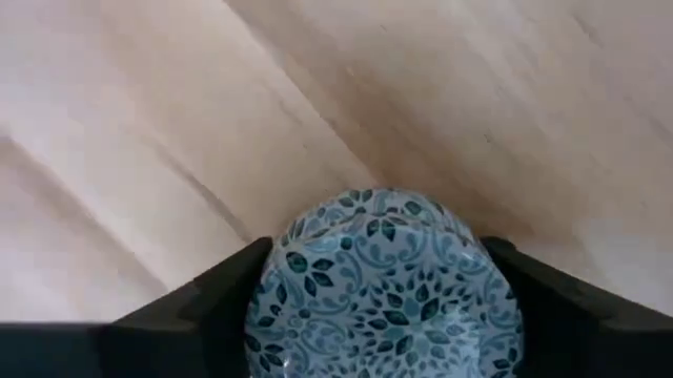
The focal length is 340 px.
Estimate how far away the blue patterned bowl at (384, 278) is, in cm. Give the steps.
Real size ~ 5.4 cm
Edges: (259, 282), (508, 282)
Apparent size = 508 - 259 = 249 px
Distance = focal length * real size / apparent size = 340 * 5.4 / 249 = 7.4 cm
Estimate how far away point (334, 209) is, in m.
0.083
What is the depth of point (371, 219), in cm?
7.4
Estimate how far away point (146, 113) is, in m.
0.108
